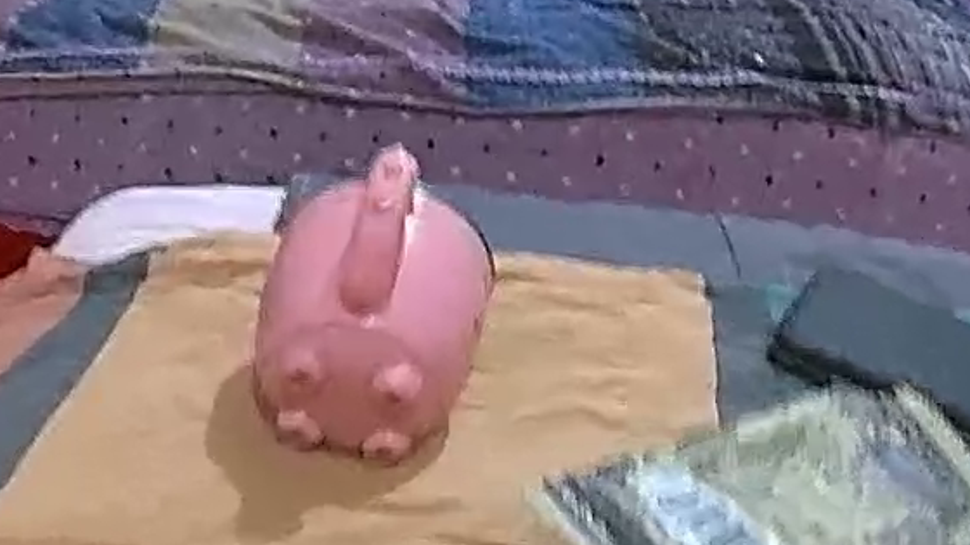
(1) Set the gripper width for the pink piggy bank at column 380, row 279: how wide is it (centimeters)?
Solution: 7.1 cm
